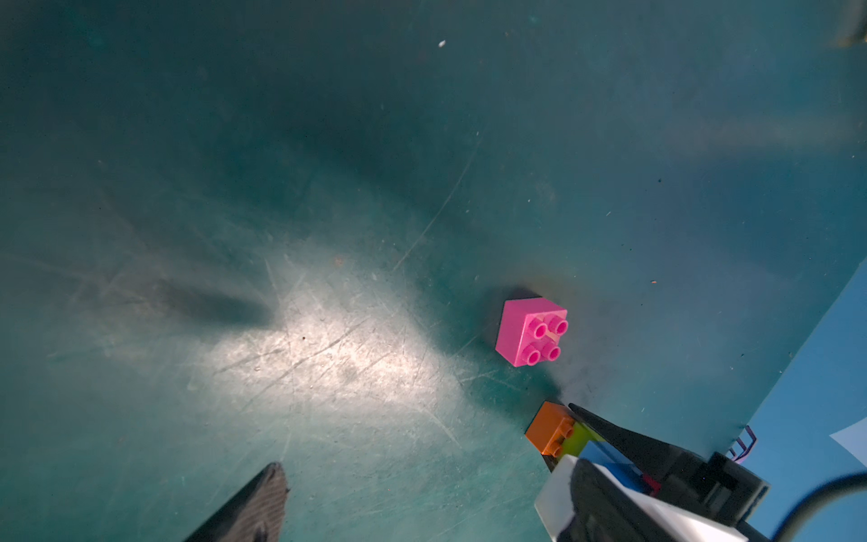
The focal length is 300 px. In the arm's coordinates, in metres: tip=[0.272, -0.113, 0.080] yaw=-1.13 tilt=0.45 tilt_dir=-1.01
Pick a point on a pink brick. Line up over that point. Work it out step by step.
Pink brick: pixel (529, 330)
Spot straight below the gripper: (371, 341)
Error right in the picture ~ 0.083 m
Error up in the picture ~ -0.006 m (measured in the arm's xy plane; from this camera angle, the point appears above the landing spot)
Picture right, in the arm's axes = (cos(yaw), sin(yaw)) = (cos(-1.13), sin(-1.13)) = (0.427, -0.904)
Picture up, in the arm's axes = (-sin(yaw), cos(yaw)) = (0.904, 0.427)
Move = error right * picture right + error up * picture up = 0.083 * (0.427, -0.904) + (-0.006) * (0.904, 0.427) = (0.030, -0.078) m
Goal = tip + move = (0.272, -0.113) + (0.030, -0.078) = (0.302, -0.191) m
Distance to move = sqrt(0.030**2 + (-0.078)**2) = 0.084 m
Lined up already (within 0.02 m)? 0.084 >= 0.02, so no
